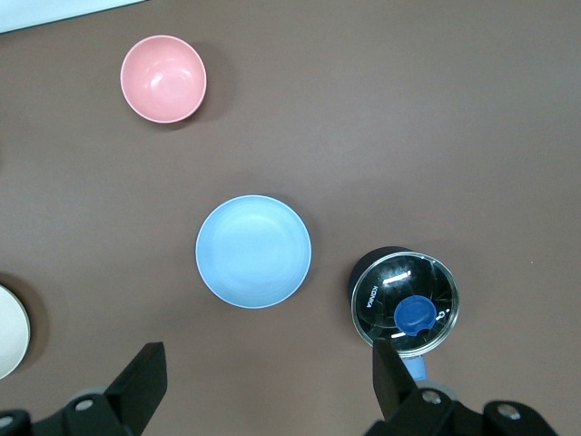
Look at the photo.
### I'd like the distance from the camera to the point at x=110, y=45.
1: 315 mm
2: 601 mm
2

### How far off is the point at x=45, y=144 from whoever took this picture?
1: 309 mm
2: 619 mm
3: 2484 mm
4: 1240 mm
2

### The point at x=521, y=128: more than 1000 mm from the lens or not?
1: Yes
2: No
2

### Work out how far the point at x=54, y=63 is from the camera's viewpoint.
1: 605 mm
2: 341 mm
1

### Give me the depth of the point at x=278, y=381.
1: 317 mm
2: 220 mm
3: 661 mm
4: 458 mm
3

